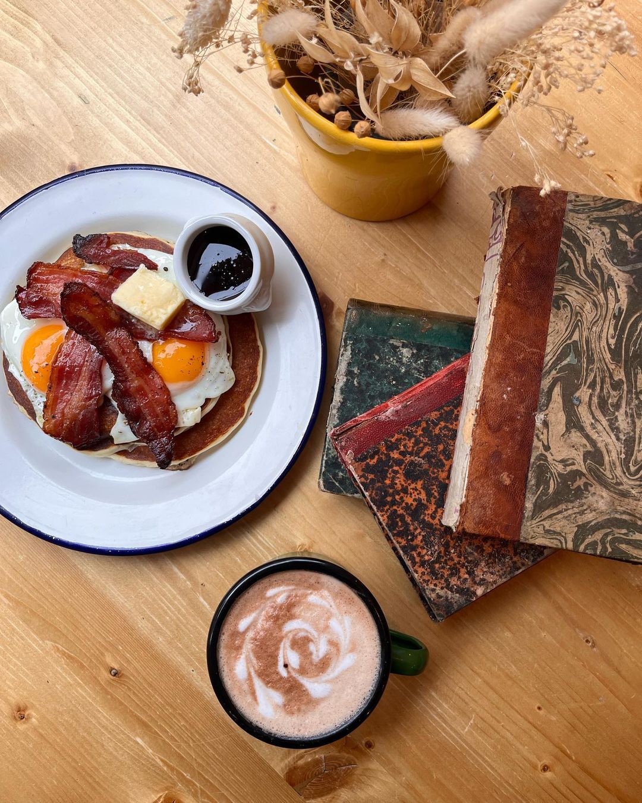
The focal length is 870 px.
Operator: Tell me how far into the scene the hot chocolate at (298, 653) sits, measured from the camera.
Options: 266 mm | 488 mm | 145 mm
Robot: 488 mm
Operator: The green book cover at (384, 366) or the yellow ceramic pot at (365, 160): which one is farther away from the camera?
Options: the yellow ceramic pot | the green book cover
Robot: the green book cover
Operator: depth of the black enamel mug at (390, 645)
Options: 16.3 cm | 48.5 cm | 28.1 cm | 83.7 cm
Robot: 48.5 cm
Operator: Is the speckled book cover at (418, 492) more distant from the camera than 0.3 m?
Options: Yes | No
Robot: Yes
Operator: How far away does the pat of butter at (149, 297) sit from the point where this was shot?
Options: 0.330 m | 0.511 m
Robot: 0.511 m
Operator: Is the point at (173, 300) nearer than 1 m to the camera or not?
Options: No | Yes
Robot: Yes
